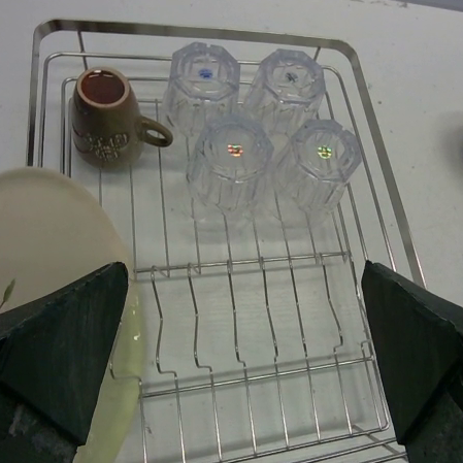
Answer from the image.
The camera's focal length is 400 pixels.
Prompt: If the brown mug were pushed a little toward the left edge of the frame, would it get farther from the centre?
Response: yes

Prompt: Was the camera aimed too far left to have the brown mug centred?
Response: no

